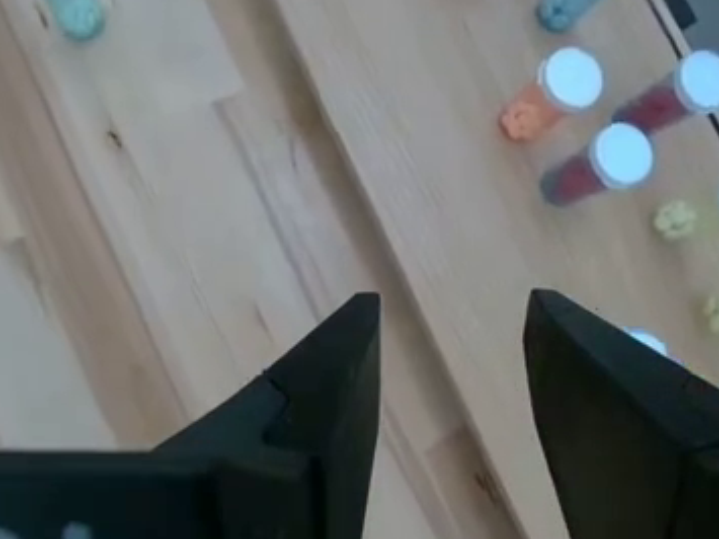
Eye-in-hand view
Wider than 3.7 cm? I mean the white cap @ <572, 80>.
no
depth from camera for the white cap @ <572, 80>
around 28.0 cm
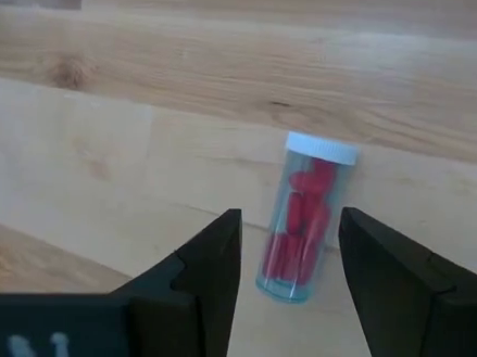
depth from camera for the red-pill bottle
around 12.2 cm
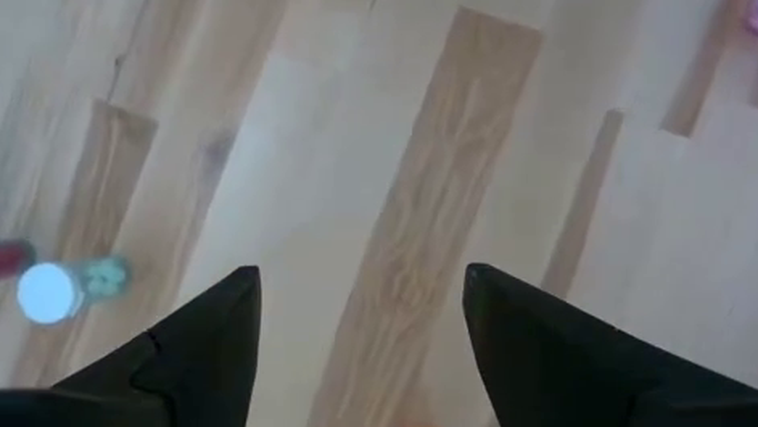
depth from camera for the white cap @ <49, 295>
around 22.6 cm
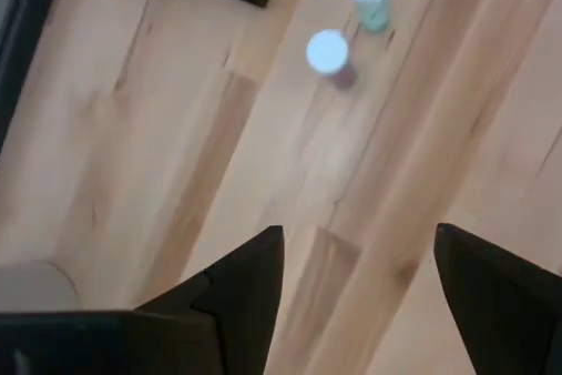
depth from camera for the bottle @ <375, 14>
around 24.5 cm
